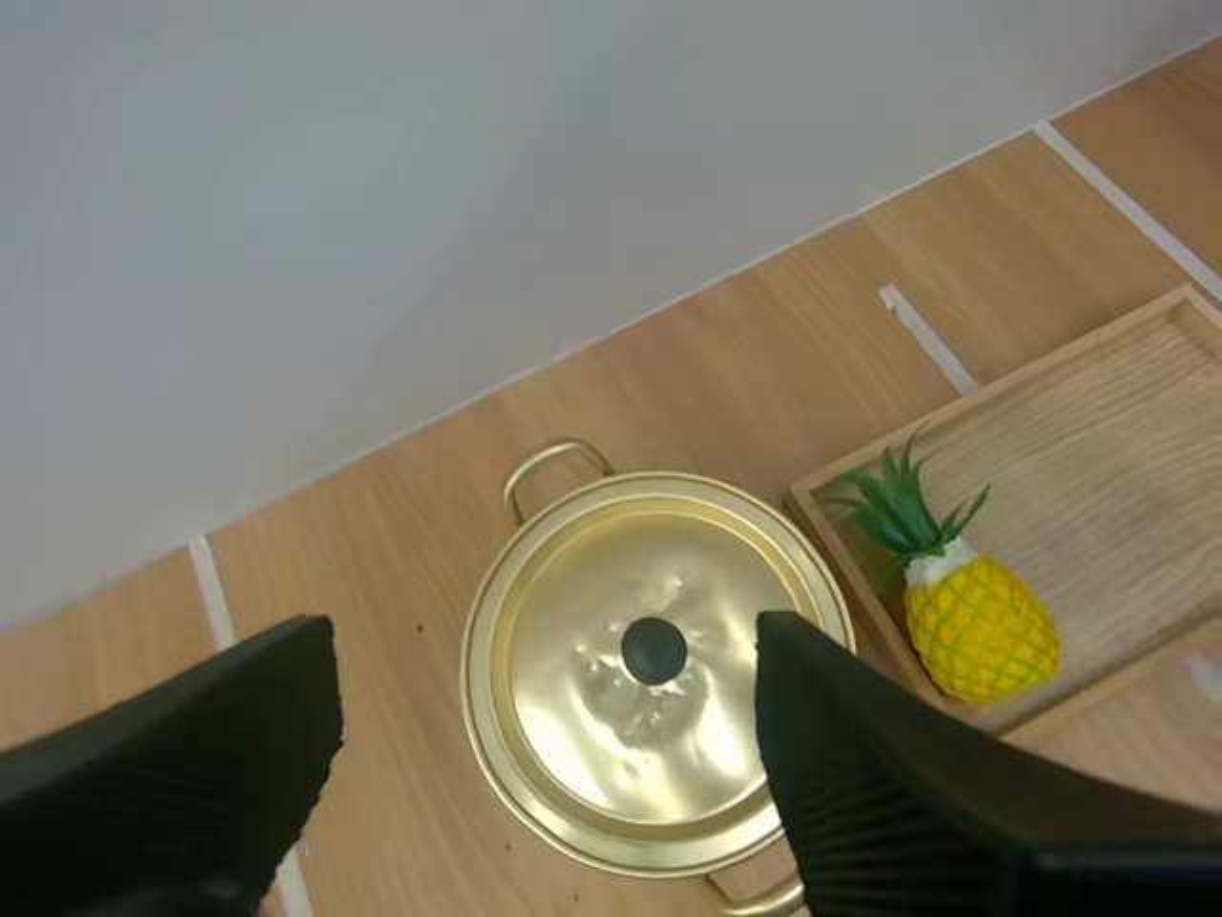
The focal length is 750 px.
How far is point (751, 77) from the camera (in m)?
0.340
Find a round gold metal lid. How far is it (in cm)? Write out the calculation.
Position in the image: (608, 654)
Endpoints: (571, 855), (720, 483)
Size in pixels = sqrt((720 - 571)^2 + (855 - 483)^2) = 401 px
Real size ≈ 17.1 cm
Depth = focal length * real size / size in pixels = 750 * 17.1 / 401 = 32.0 cm
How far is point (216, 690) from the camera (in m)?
0.083
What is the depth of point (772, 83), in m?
0.349
